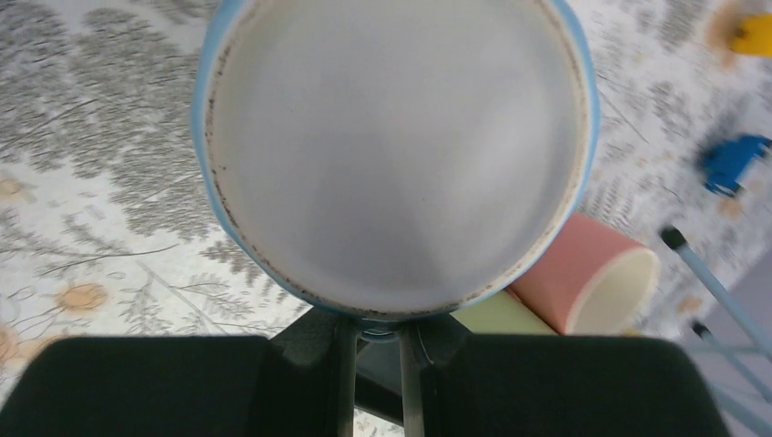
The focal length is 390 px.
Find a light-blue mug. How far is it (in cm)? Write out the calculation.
Location: (391, 155)
Edges: (199, 161), (591, 161)
Apparent size = 591 - 199 = 392 px
Physical size ≈ 7.6 cm
Depth = focal length × physical size / apparent size = 390 × 7.6 / 392 = 7.6 cm
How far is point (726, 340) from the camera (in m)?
0.679
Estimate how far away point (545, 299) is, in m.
0.253
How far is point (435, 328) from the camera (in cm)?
8.7
